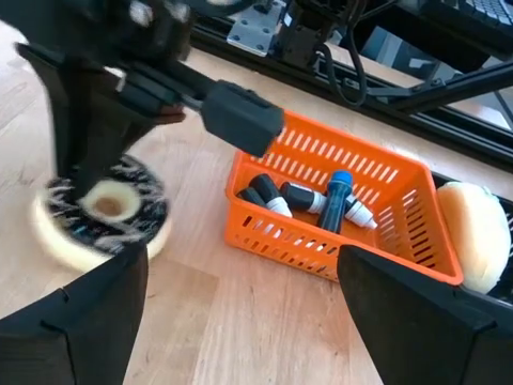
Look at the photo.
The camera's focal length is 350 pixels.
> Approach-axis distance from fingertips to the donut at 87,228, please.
about 76 millimetres
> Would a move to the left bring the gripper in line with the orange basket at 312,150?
no
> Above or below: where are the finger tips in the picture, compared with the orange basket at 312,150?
below
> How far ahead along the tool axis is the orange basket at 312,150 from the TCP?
about 185 millimetres
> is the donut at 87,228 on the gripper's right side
no
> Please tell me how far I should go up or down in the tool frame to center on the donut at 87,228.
26 millimetres down
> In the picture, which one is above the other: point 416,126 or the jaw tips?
point 416,126
